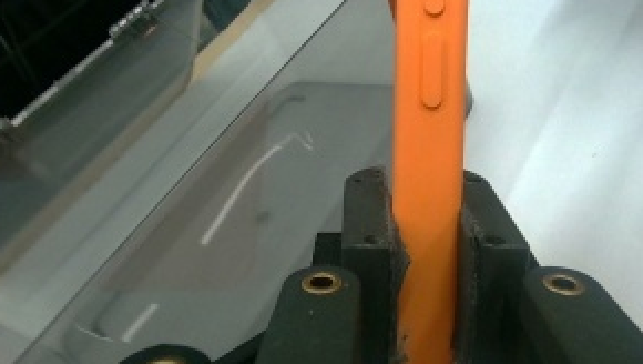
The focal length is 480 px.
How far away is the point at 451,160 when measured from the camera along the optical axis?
0.272ft

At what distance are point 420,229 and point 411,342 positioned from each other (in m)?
0.021

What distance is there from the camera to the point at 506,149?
0.731 feet

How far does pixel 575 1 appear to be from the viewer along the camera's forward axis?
27.2cm

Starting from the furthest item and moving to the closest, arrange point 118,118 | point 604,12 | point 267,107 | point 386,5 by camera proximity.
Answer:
point 118,118 → point 604,12 → point 386,5 → point 267,107

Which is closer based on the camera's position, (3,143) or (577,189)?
(577,189)

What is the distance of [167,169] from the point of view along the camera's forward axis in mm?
337

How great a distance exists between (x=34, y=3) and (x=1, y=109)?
0.330 meters

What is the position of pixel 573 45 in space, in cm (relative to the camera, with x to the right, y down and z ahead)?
(13.7, -7.4, 24.8)

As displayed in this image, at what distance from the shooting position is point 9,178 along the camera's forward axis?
26.5 cm

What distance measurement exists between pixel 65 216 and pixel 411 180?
271mm

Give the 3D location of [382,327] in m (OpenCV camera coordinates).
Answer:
(0.010, 0.024, 0.079)

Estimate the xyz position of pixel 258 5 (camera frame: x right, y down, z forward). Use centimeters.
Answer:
(-4.0, -11.4, 31.7)

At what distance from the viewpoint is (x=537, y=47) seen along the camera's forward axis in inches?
10.28

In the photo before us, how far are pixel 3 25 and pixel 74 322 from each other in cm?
165.2

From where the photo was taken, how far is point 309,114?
0.168 m

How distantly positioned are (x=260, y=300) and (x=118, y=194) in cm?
18.5

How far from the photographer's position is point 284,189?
6.62 inches

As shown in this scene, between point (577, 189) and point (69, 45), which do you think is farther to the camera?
point (69, 45)

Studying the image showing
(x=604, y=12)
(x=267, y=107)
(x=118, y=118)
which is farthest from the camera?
(x=118, y=118)

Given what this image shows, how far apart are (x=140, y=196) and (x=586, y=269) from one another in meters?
0.280

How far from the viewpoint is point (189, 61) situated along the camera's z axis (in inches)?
12.54
